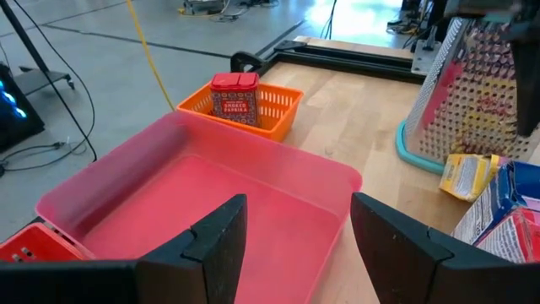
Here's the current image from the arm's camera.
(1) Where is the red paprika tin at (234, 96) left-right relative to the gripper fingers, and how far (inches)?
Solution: From here, 2.5 in to the left.
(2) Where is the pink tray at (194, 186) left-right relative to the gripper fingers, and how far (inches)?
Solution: From here, 4.3 in to the left.
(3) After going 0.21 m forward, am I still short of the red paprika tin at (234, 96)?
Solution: Yes.
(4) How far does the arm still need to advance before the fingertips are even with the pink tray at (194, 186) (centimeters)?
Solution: I'd say 21.1 cm.
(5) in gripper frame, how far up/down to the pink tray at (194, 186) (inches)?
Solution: The gripper should go 3.9 in down.
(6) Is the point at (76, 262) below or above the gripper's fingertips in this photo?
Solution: In the photo, the point at (76, 262) is below the gripper's fingertips.
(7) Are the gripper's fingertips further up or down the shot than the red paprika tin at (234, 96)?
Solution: The gripper's fingertips are further down in the shot.
